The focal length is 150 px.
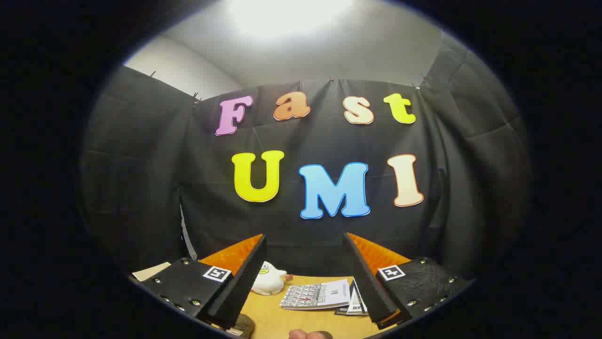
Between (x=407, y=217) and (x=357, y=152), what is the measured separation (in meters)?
0.505

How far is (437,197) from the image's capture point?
66.4 cm

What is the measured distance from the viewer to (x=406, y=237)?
0.670 metres

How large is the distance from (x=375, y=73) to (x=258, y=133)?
6.325 feet

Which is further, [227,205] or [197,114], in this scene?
[197,114]

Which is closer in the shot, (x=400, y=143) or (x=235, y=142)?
(x=400, y=143)

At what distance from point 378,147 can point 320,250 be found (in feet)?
2.322

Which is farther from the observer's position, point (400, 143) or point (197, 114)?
point (197, 114)

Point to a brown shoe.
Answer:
[241, 325]

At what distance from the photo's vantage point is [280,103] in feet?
2.965

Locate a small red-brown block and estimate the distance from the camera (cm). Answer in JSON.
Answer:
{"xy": [287, 278], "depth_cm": 52.3}

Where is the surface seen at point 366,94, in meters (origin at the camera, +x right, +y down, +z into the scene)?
(0.398, -0.614, 0.839)

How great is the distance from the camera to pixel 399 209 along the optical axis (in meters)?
0.706

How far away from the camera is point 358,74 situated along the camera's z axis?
165.0 centimetres

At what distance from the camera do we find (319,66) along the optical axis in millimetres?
1662

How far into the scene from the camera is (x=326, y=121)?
83.9 centimetres

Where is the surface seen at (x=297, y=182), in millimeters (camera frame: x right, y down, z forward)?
(-50, 41, 802)

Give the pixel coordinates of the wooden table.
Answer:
[272,313]

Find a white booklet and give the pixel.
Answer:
(318, 295)

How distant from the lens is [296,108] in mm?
881

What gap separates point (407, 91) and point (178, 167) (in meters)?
1.879
